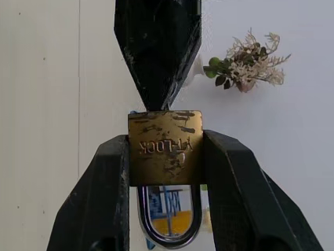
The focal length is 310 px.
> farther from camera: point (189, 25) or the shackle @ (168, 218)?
shackle @ (168, 218)
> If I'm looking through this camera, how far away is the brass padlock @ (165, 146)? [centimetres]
9.7
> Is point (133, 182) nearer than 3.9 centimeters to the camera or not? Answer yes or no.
no
